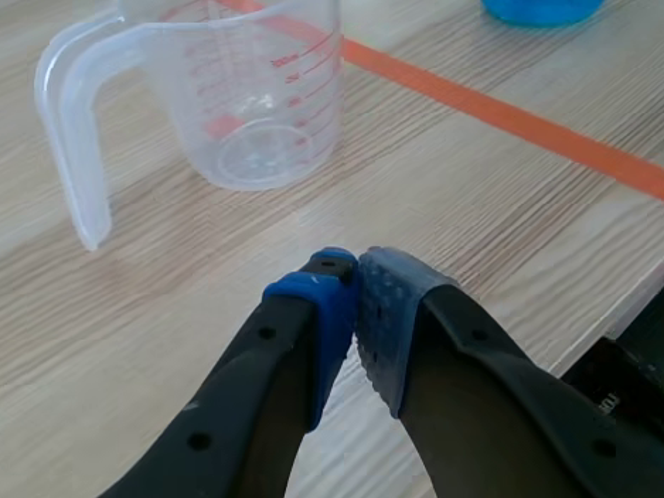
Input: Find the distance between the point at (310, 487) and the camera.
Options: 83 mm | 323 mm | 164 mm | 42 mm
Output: 164 mm
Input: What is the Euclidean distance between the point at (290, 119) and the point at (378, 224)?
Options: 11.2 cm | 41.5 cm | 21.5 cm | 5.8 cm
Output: 5.8 cm
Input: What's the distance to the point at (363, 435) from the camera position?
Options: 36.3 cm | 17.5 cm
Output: 17.5 cm
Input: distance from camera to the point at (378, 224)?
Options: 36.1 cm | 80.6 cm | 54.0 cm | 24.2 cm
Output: 24.2 cm
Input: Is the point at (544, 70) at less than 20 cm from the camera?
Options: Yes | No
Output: No
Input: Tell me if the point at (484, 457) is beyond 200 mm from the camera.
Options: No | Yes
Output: No
